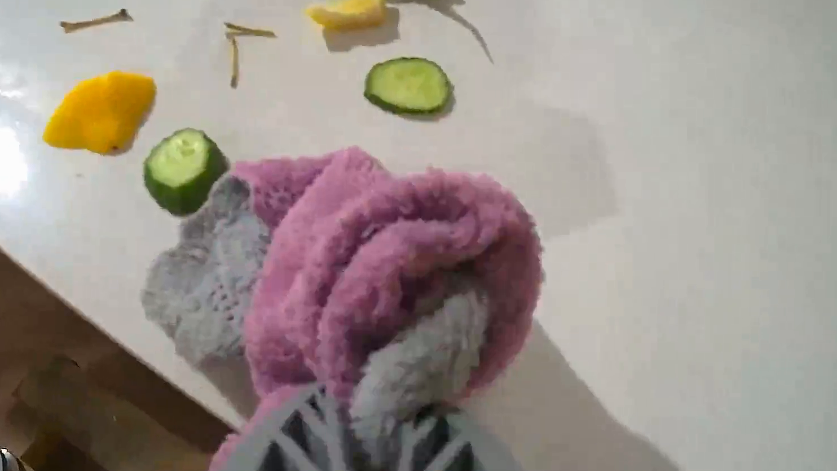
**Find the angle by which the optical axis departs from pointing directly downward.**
32 deg

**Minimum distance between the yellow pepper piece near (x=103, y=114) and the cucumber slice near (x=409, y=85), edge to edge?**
7.5 centimetres

